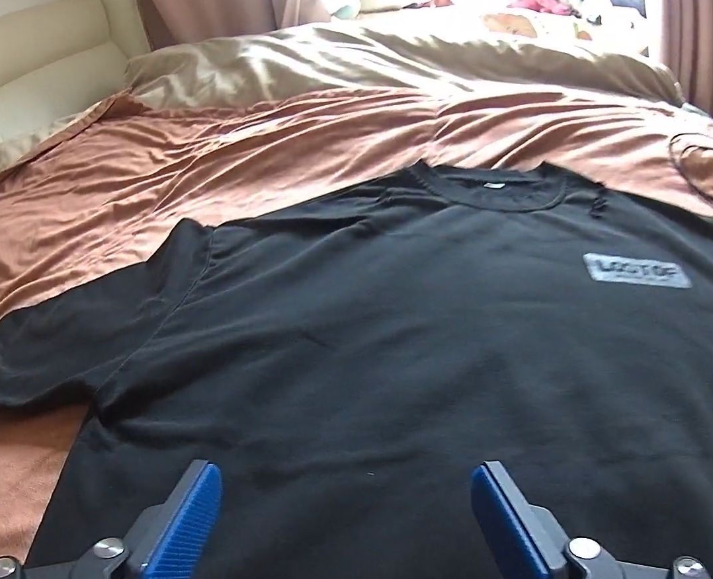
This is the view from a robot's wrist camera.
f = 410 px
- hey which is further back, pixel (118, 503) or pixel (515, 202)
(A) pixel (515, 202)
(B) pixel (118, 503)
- (A) pixel (515, 202)
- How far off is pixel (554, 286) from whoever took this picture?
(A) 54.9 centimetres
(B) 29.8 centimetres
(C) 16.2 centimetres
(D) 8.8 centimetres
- (B) 29.8 centimetres
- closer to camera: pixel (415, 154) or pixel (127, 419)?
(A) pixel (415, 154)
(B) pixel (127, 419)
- (B) pixel (127, 419)
